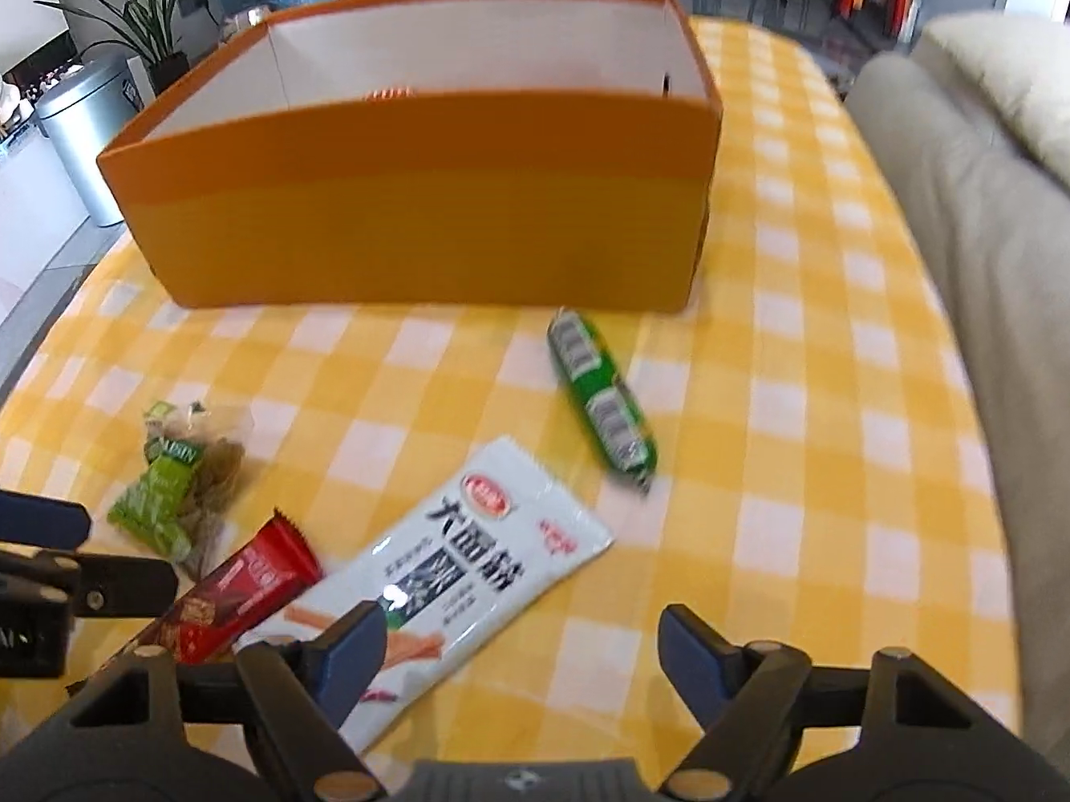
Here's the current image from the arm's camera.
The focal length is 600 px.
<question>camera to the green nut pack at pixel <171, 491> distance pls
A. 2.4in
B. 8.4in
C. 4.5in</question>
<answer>B.</answer>
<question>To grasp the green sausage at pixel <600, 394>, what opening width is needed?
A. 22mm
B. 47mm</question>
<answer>A.</answer>
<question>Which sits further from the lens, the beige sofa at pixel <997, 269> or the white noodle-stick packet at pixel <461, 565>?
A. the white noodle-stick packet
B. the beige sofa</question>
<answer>B.</answer>
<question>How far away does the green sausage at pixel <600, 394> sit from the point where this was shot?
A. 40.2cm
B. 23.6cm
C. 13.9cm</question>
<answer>B.</answer>
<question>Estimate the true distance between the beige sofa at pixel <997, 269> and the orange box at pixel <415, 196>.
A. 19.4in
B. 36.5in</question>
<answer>A.</answer>
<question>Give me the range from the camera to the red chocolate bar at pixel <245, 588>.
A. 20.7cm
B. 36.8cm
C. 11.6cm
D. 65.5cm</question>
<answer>A.</answer>
